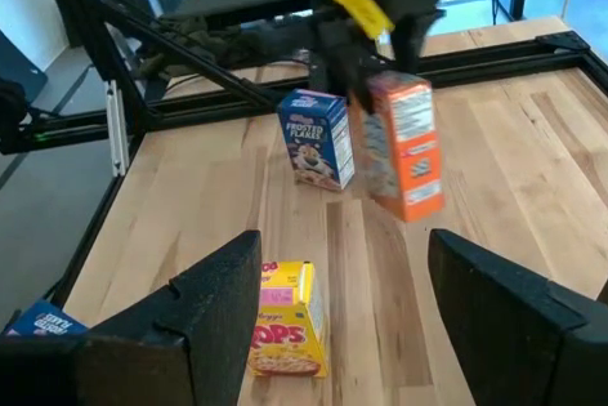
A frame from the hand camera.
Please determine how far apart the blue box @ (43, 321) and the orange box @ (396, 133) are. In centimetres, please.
31.9 centimetres
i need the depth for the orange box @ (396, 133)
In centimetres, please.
34.5 centimetres
